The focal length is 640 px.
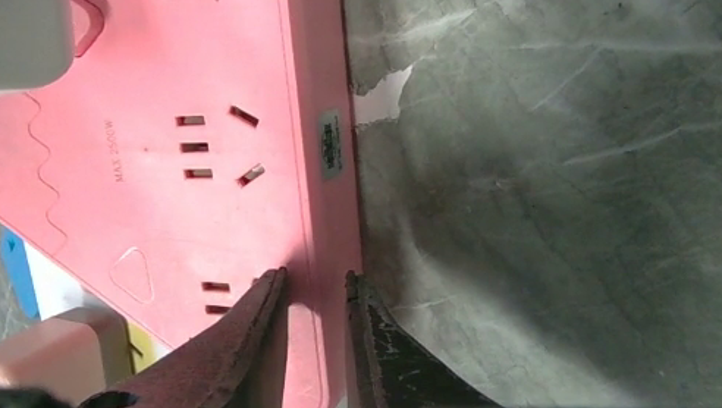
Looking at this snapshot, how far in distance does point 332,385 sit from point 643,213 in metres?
0.080

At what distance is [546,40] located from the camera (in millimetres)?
124

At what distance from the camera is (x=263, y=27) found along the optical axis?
0.135 meters

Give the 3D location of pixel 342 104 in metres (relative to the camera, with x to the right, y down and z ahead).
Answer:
(-0.005, -0.024, 0.155)

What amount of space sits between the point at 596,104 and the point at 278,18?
0.218ft

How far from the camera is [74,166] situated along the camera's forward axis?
164 millimetres

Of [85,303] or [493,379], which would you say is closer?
[493,379]

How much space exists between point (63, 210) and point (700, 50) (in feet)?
0.502

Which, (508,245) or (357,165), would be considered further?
(357,165)

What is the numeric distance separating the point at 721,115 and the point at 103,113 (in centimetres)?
13.4

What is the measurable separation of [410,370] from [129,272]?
0.346 feet

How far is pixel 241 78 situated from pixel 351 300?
5.6 cm

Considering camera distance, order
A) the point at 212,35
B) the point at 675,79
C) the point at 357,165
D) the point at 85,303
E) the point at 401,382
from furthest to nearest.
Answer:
the point at 85,303
the point at 357,165
the point at 212,35
the point at 675,79
the point at 401,382

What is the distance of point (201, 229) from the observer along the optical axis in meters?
0.155

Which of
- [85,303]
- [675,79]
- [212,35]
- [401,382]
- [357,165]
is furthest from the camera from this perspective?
[85,303]

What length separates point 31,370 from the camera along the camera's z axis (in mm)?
196

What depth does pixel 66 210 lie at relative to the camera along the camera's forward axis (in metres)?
0.169

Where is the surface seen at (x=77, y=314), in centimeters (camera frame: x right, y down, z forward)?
(-9.9, 3.9, 21.7)

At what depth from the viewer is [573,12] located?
119 mm

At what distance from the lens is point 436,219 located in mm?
154

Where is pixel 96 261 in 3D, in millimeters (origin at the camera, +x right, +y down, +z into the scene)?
(-72, 16, 170)

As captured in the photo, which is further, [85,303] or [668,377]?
[85,303]

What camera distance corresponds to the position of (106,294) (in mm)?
171
